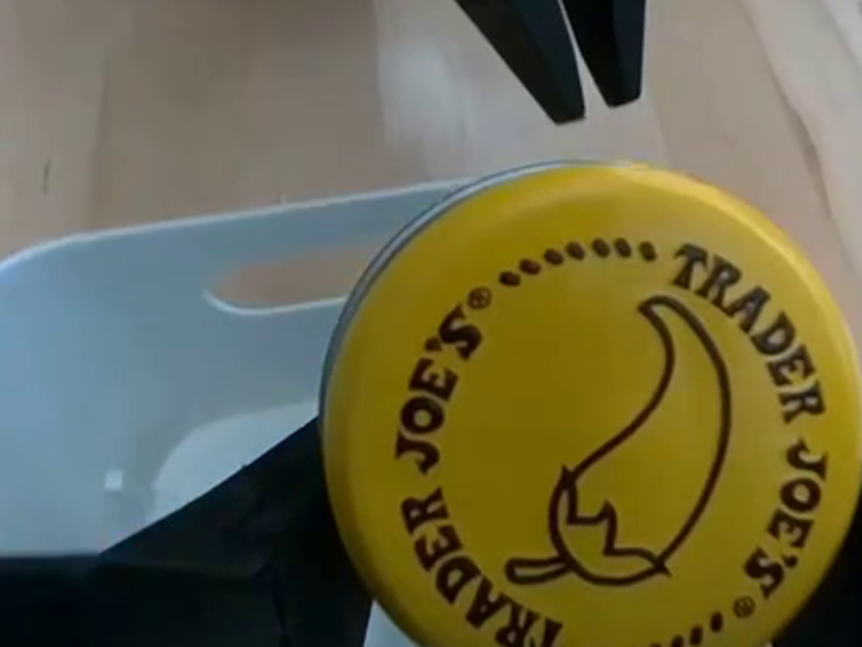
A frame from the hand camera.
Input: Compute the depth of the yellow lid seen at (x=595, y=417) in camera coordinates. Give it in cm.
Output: About 6.5 cm.
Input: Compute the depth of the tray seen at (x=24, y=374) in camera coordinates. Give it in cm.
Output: About 12.2 cm.
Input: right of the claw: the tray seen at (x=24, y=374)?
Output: No.
